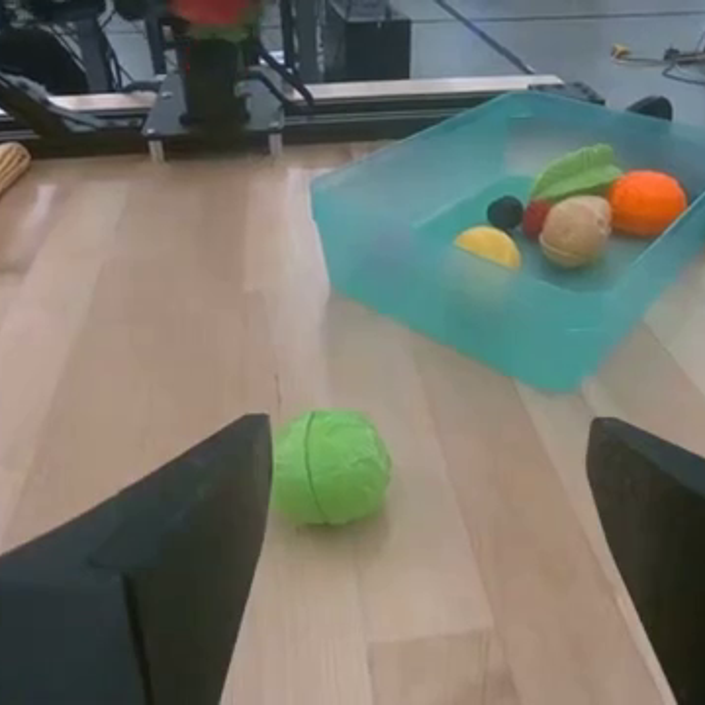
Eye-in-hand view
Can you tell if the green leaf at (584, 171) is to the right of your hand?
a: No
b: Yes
b
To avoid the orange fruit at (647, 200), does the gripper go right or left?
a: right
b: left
b
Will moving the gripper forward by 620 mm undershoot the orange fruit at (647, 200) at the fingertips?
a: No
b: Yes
a
